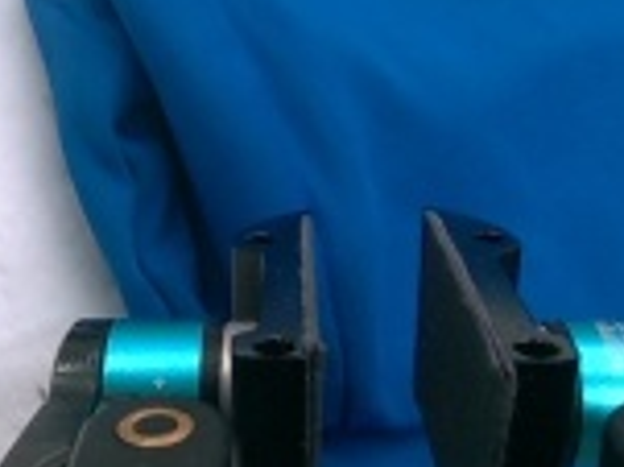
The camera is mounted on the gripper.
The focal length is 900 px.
The range from the camera to the spot at pixel (138, 423) is 7.0 centimeters.
When the spot at pixel (291, 398) and the spot at pixel (126, 26) are compared by camera distance, the farther is the spot at pixel (126, 26).
Along the camera's viewing axis, the spot at pixel (506, 237) is 9.9 centimeters out.
